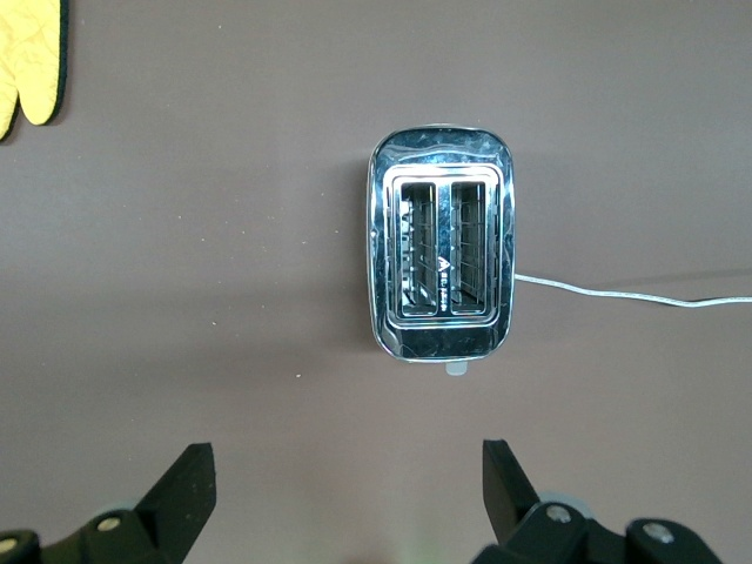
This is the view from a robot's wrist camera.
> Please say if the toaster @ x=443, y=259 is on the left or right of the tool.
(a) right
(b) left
a
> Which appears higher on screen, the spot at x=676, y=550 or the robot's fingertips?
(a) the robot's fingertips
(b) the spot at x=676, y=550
a
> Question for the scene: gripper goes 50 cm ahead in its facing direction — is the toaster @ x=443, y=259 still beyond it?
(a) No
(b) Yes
a
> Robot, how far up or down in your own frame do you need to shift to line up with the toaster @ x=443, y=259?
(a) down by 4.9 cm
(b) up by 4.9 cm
b
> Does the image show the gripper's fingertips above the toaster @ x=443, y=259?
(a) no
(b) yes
a
